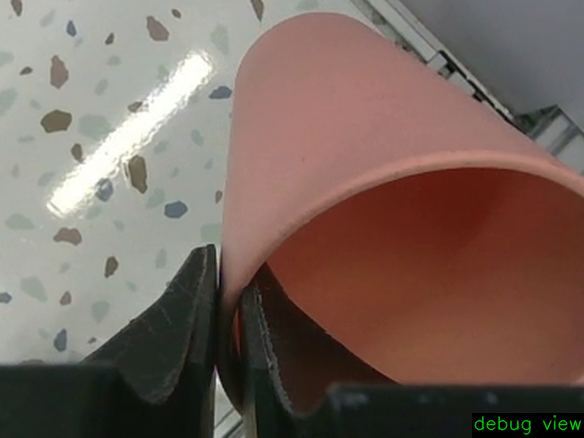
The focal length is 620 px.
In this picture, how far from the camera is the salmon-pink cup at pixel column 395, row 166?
roughly 10.6 cm
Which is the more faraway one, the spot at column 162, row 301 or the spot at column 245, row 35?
the spot at column 245, row 35
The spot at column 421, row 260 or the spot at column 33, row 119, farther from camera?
the spot at column 33, row 119
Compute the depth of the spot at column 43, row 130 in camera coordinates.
roughly 41.1 cm
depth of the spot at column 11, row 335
roughly 41.4 cm
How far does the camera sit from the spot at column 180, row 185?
roughly 42.4 cm
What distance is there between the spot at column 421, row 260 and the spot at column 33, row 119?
roughly 32.0 cm
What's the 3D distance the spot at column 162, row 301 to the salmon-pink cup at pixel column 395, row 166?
roughly 4.6 cm
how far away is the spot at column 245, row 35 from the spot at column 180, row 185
roughly 11.4 cm
